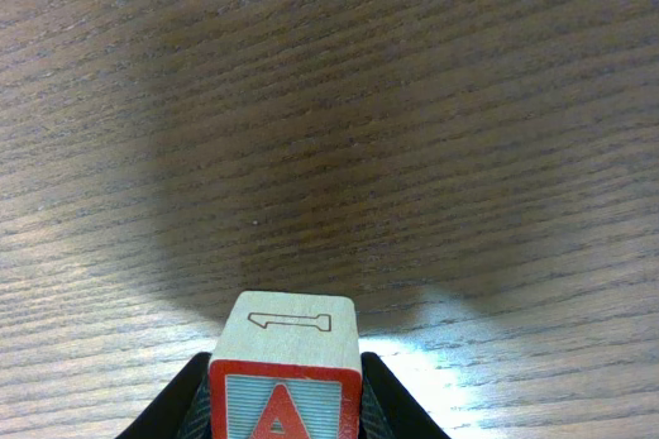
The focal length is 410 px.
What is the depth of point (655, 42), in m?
0.082
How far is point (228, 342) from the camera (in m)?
0.083
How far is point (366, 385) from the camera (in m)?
0.078
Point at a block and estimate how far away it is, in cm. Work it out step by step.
Position in the image: (285, 371)
Edges: (209, 373), (361, 373)
Span in pixels = 361 − 209 = 152 px
Actual span ≈ 2.9 cm
Depth = focal length × actual span / span in pixels = 410 × 2.9 / 152 = 7.8 cm
